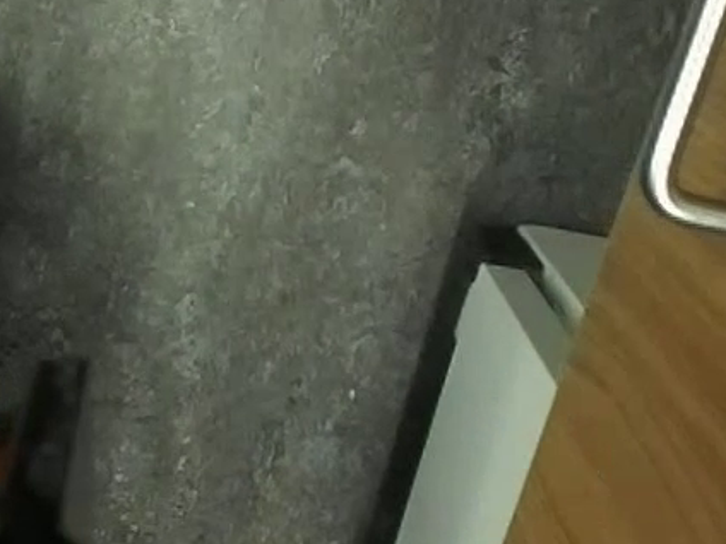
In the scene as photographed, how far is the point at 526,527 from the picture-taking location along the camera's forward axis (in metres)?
0.405

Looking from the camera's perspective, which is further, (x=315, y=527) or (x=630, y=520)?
(x=315, y=527)

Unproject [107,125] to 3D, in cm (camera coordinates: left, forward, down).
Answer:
(21.6, 103.8, -12.4)

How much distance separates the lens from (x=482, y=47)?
3.425 feet

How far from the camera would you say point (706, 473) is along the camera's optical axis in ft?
1.002

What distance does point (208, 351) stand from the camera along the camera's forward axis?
1114mm

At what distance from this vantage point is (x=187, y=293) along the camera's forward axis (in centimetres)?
109.5

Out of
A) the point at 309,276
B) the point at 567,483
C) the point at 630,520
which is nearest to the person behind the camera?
the point at 630,520

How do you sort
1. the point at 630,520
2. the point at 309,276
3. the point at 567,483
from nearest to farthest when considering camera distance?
the point at 630,520 → the point at 567,483 → the point at 309,276

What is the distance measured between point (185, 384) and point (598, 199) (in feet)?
1.285

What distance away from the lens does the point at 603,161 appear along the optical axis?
109.2 centimetres

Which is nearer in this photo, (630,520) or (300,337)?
(630,520)

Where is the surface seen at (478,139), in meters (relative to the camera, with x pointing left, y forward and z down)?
(-0.093, 1.070, -0.111)

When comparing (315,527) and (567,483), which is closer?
(567,483)

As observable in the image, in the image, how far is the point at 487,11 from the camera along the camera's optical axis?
3.393ft

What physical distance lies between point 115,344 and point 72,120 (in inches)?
8.16

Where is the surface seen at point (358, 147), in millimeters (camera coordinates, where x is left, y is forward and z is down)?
(6, 1063, -105)

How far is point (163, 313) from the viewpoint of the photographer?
1.099 meters

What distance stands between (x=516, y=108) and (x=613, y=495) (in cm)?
74.4

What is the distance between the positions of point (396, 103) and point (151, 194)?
0.220m

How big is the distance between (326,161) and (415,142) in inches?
2.97

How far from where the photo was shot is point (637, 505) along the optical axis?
33.6 centimetres

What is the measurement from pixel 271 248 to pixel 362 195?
0.090 m
